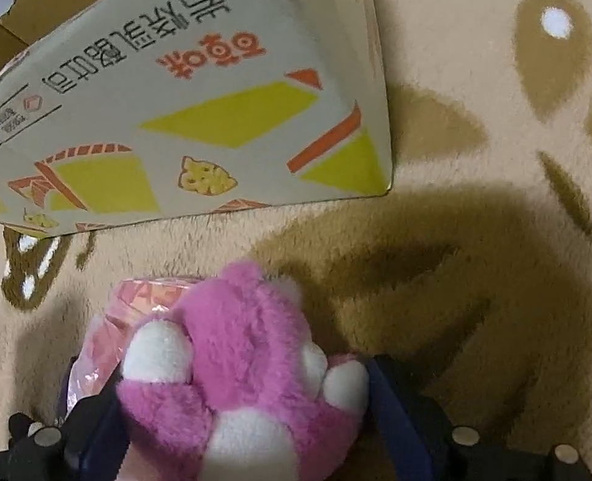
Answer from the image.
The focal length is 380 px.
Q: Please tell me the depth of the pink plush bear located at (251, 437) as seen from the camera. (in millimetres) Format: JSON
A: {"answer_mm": 89}
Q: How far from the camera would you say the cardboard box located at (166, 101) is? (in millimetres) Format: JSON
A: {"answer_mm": 93}
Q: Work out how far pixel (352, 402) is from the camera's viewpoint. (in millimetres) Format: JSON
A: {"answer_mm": 104}
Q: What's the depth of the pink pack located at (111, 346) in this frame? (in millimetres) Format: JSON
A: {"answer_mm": 123}
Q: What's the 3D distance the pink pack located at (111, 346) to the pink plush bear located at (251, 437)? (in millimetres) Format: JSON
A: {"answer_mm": 67}
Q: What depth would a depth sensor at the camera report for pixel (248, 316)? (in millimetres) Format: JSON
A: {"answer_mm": 98}
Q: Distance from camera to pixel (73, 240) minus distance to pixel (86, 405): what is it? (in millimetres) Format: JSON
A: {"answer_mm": 135}
